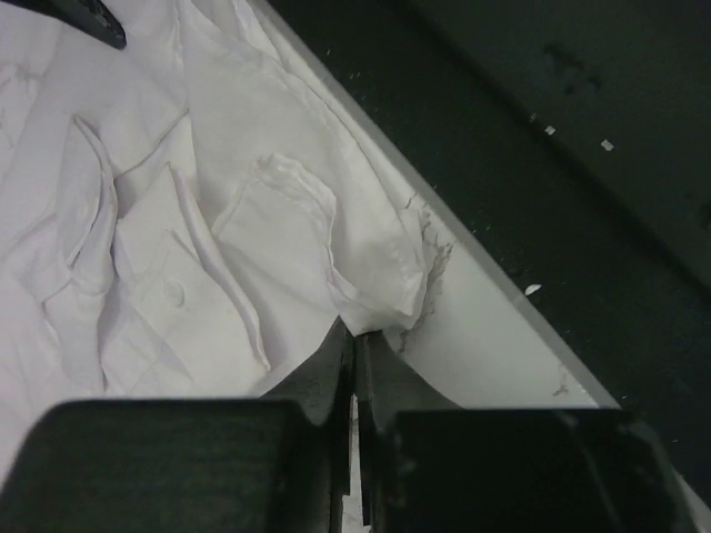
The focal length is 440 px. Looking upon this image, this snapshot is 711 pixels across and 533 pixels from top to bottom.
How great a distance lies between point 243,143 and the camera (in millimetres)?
181

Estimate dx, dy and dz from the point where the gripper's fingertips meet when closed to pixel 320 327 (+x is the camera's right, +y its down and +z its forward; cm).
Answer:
(-1.4, 0.4, 1.9)

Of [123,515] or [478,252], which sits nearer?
[123,515]

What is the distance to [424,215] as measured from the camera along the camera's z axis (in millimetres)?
147

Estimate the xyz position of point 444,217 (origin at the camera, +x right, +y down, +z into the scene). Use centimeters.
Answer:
(2.7, -1.7, 14.3)

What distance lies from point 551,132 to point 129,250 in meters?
0.203

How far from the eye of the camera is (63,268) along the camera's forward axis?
25.8cm

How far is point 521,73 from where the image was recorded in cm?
12.4

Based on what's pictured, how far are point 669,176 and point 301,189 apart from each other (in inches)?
4.57

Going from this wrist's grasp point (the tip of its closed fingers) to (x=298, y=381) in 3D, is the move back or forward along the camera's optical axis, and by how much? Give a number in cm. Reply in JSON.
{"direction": "back", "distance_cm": 6.4}

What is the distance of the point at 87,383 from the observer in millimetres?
265

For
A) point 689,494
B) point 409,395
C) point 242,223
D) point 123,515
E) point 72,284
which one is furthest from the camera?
point 72,284

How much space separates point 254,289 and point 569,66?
13.6 cm

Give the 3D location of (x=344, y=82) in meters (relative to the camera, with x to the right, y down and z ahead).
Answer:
(-0.006, -0.068, 0.160)

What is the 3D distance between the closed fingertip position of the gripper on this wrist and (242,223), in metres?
0.070

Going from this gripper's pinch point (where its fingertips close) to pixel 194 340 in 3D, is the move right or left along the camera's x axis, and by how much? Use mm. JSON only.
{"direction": "left", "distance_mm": 75}

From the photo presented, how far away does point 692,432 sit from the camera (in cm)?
11.2

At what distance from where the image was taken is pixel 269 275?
0.587 ft

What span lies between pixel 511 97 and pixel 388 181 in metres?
0.048

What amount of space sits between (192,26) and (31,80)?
19.0 centimetres

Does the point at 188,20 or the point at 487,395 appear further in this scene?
the point at 188,20

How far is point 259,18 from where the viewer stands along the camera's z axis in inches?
6.97

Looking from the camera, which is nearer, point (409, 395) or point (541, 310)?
point (409, 395)

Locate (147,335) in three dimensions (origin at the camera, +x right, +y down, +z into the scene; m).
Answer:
(-0.113, 0.036, 0.229)

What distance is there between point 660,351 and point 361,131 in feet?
0.378

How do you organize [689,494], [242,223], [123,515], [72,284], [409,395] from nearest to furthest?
1. [123,515]
2. [409,395]
3. [689,494]
4. [242,223]
5. [72,284]

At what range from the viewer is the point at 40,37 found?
28.4 centimetres
